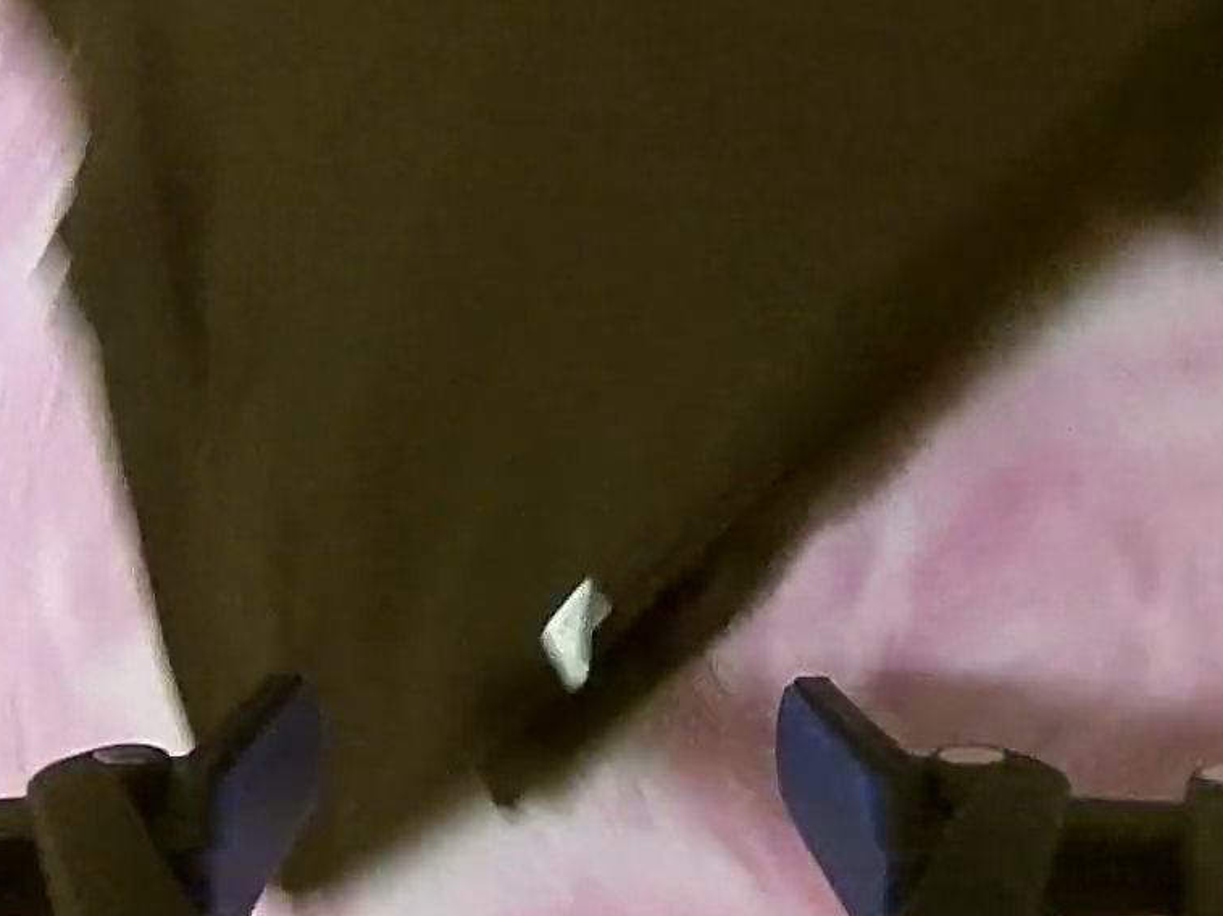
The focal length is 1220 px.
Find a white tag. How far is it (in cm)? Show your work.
Pixel: (573, 632)
Opposite edges: (557, 679), (589, 580)
Size in pixels = √((589 - 557)² + (679 - 580)²) = 104 px
True size ≈ 1.6 cm
Distance from the camera = focal length · true size / size in pixels = 1220 · 1.6 / 104 = 18.8 cm
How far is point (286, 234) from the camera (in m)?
0.232
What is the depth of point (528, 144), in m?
0.201
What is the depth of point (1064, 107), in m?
0.148
